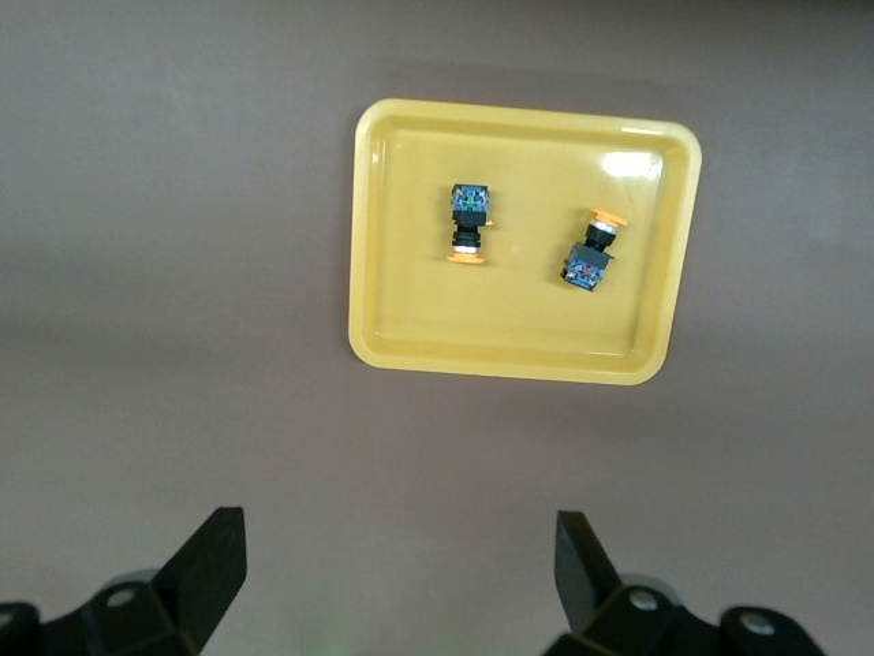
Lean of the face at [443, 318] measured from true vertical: 90 degrees
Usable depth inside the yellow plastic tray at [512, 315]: 2.4 cm
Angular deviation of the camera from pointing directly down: 13 degrees
